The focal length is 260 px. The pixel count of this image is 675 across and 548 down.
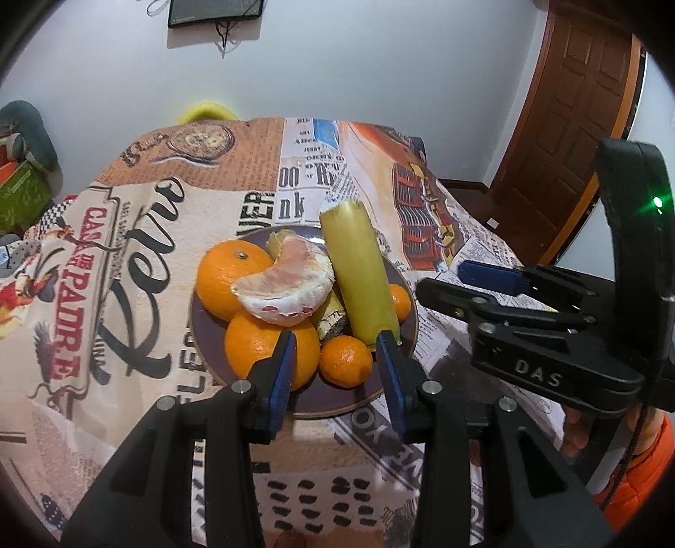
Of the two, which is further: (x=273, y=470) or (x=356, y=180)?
(x=356, y=180)

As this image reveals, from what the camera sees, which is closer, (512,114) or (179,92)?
(179,92)

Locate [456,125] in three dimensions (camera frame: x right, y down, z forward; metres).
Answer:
(0.801, -0.993, 1.431)

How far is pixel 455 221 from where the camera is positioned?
1.223 feet

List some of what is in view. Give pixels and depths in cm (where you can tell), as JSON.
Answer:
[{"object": "brown door", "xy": [570, 127]}, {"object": "yellow-green stalk", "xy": [359, 274], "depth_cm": 17.7}, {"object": "orange sleeve", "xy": [646, 472]}, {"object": "dark plate", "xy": [334, 398], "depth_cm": 16.4}]

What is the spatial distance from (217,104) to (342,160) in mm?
931

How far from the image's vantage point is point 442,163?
1.666m

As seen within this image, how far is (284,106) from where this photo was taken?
3.420ft

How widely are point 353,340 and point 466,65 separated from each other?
1.796m

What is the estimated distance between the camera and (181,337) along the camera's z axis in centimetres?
17.9

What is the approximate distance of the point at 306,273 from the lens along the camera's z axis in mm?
167

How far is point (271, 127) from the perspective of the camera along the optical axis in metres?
0.471

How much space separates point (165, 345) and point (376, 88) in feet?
4.688

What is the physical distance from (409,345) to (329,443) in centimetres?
9.8

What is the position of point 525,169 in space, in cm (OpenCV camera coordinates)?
(143.6, -78.8, 150.4)

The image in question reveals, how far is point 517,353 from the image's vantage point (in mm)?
75

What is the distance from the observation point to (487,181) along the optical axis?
74.93 inches

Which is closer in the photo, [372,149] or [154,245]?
[154,245]
